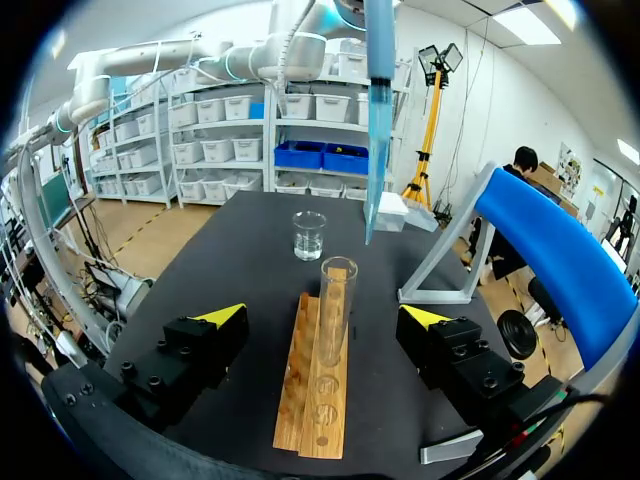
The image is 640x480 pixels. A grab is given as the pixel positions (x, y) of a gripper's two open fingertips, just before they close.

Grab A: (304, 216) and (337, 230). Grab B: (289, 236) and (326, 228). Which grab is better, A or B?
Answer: B

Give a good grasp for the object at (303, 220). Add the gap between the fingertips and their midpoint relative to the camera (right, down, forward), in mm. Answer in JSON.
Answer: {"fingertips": [[287, 231], [329, 233]], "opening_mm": 84, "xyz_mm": [-31, -2, 421]}

